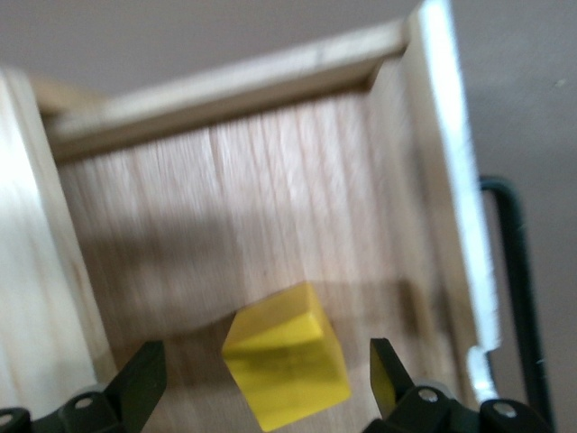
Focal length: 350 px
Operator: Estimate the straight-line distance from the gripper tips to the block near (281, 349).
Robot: 0.3 in
